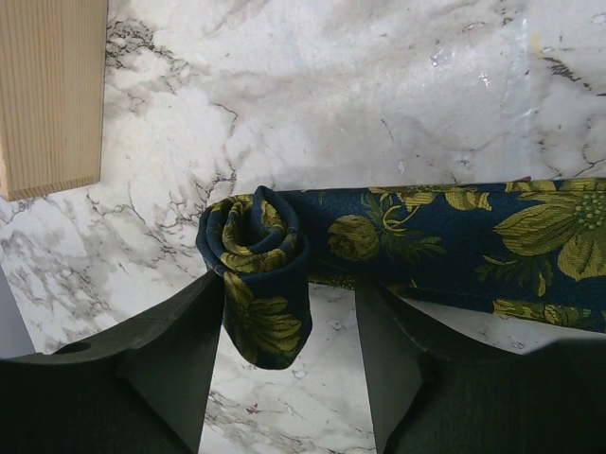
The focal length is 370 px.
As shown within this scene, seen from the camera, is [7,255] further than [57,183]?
Yes

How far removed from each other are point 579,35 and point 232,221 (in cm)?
12.2

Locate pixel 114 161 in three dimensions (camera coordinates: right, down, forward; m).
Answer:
(-0.120, -0.044, 0.230)

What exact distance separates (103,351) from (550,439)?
0.071 metres

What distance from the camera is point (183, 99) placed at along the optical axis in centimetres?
18.2

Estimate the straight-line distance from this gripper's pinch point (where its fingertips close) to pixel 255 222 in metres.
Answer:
0.026

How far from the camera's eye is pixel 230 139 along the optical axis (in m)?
0.173

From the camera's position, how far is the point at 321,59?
0.137 m

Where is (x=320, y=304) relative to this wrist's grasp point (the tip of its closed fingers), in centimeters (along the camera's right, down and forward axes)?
(1.3, 1.5, 2.6)

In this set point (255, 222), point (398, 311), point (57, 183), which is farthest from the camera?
point (57, 183)

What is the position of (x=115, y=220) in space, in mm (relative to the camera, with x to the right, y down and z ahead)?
(-130, -7, 252)

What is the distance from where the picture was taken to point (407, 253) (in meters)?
0.128

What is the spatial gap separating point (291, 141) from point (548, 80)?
9.1cm

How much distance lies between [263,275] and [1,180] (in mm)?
176

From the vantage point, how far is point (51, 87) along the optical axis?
19.0cm

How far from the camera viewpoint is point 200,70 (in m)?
0.170

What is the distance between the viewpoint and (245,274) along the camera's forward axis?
0.411 feet

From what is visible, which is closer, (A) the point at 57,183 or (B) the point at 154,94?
(B) the point at 154,94

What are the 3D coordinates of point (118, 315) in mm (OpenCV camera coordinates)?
(-150, 67, 294)

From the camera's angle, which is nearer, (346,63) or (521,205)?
(521,205)

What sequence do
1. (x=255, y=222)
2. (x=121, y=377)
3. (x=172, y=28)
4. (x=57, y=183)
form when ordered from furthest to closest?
(x=57, y=183)
(x=172, y=28)
(x=255, y=222)
(x=121, y=377)

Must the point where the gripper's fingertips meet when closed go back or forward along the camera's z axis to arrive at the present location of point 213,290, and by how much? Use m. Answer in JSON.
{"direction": "back", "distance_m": 0.020}

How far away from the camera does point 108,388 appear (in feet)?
0.203

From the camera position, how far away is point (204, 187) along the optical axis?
19.3 centimetres

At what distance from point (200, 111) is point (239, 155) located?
3.0cm

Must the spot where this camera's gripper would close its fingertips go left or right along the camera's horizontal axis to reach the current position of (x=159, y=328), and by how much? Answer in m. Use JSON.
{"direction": "left", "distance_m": 0.028}
